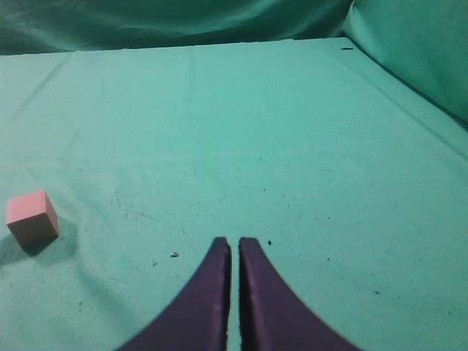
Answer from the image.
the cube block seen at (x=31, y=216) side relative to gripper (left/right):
left
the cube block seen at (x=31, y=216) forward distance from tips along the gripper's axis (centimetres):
15.3
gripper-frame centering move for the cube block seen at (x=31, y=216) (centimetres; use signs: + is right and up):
[-16.0, -8.8]
